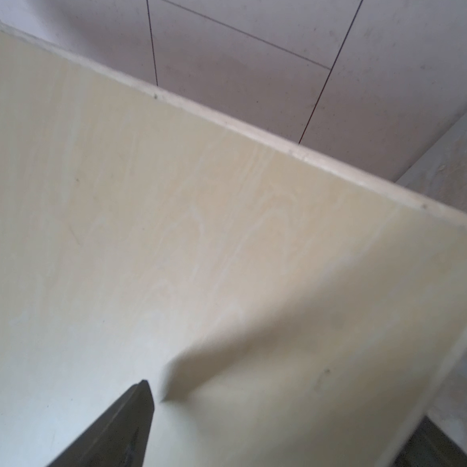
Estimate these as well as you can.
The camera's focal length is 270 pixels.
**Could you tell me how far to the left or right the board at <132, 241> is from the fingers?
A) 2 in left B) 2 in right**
A

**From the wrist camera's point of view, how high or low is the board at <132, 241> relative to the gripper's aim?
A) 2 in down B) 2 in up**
B

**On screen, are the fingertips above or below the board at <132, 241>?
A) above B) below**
B

